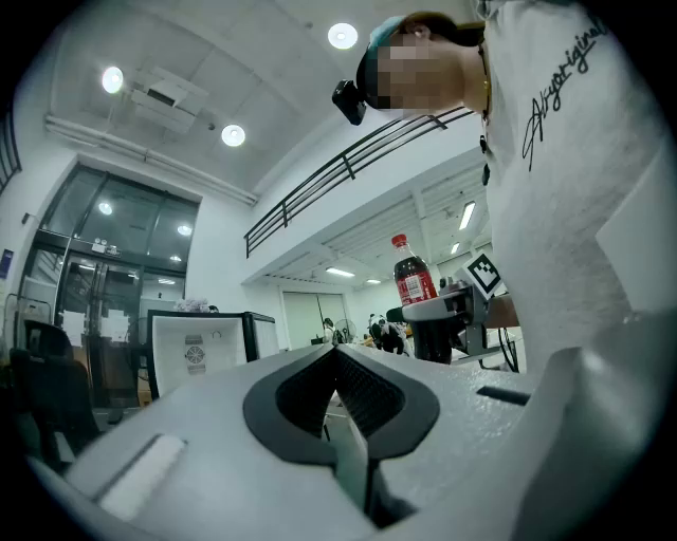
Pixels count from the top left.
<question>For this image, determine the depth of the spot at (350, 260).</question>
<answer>3.97 m or so.</answer>
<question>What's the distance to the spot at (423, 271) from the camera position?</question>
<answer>About 0.26 m from the camera.</answer>
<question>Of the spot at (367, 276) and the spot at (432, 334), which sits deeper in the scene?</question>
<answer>Farther: the spot at (367, 276)</answer>
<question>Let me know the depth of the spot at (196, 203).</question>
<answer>Close to 3.10 m.</answer>
